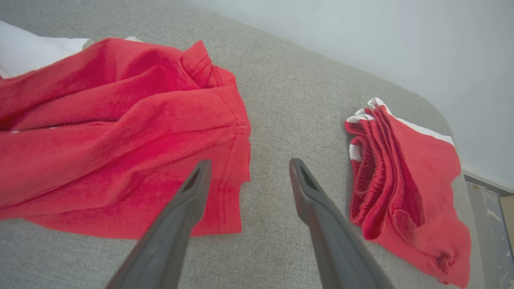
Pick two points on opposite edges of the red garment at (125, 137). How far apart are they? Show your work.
Real size ≈ 16.1 cm
Edge pixels: (125, 40), (125, 238)
Size in pixels = 238 - 40 = 198 px
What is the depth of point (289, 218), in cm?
17.9
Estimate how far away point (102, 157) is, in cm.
13.2
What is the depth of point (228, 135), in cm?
14.9
